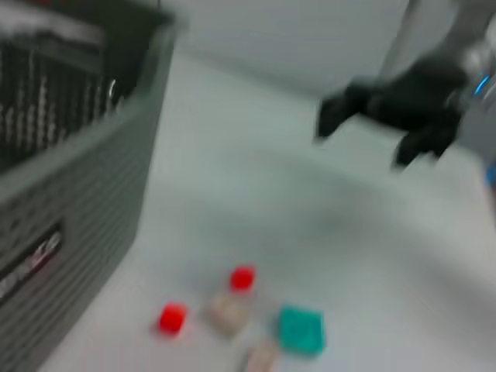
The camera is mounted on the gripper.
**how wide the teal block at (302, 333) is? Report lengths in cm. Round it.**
Roughly 3 centimeters

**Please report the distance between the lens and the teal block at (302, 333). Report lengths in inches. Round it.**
Roughly 14 inches

